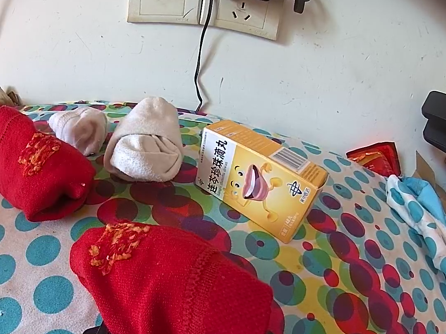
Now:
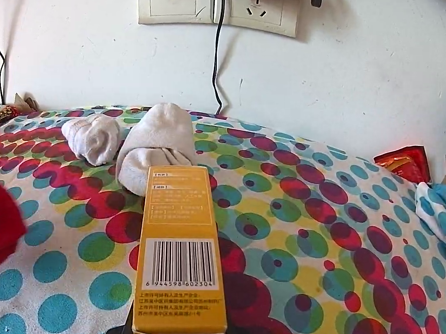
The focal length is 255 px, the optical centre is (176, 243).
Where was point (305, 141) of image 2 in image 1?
[281, 137]
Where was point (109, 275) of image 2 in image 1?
hidden
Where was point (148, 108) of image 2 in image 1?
[131, 103]
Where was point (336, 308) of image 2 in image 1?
[317, 283]
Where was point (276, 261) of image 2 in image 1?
[259, 241]
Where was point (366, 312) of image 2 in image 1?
[345, 287]
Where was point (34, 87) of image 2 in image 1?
[18, 82]
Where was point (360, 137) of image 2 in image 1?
[334, 134]
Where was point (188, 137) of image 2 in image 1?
[174, 128]
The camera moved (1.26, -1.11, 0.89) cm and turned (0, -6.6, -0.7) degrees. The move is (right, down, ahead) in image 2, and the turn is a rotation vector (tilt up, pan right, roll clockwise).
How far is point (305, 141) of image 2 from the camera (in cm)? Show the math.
In image 1: (281, 137)
Lens distortion: too large to triangulate
Depth ~ 24.0 cm
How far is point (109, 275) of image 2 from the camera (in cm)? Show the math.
In image 1: hidden, so can't triangulate
Depth ~ 14.3 cm
